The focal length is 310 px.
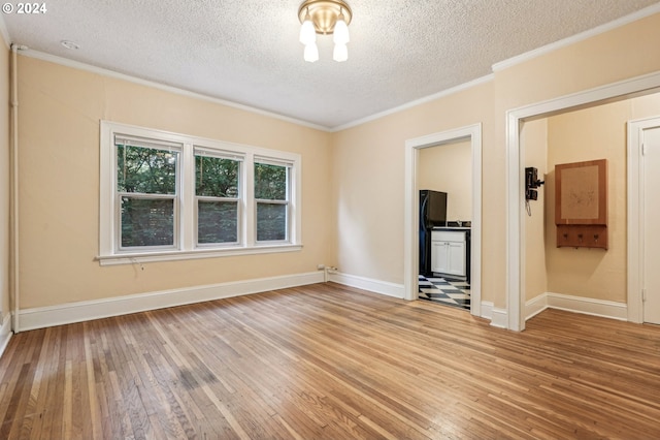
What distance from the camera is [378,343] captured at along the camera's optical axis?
9.22 ft

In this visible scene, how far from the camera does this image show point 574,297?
3.78 meters

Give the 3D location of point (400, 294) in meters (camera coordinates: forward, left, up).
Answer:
(4.45, -1.02, -1.08)

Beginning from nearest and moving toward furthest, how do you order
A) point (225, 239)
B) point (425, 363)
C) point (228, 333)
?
point (425, 363), point (228, 333), point (225, 239)

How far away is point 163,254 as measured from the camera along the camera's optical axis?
3.88 m

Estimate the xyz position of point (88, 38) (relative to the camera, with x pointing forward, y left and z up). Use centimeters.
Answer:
(287, 226, 169)

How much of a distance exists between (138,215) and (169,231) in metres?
0.41

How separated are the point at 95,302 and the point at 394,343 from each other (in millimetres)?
3271

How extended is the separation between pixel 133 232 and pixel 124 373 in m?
2.02

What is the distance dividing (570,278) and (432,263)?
8.56 ft

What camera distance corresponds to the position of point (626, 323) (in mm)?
3295

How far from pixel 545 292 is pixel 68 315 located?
559 cm

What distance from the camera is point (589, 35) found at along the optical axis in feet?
8.74

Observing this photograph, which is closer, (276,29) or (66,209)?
(276,29)

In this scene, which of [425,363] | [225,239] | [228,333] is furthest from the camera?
[225,239]

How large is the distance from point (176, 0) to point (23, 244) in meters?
2.78

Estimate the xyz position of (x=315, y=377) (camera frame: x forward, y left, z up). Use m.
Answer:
(2.20, 0.11, -1.12)

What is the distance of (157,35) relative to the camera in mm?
2803

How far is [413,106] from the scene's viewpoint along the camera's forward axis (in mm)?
4355

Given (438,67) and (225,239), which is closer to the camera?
(438,67)

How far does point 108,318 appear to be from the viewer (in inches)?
136

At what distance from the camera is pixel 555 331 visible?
122 inches

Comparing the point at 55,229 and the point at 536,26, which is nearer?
the point at 536,26
